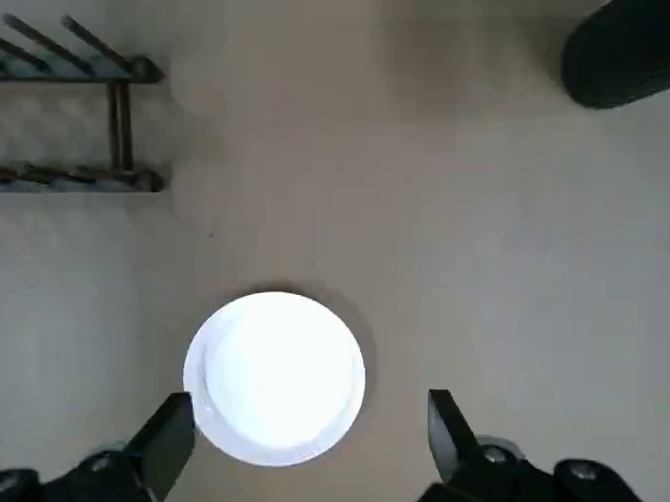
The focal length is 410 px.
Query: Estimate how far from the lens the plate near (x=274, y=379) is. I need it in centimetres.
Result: 43.1
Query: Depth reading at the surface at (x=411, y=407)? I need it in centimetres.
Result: 44.1
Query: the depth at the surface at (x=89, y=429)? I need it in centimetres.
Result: 42.8
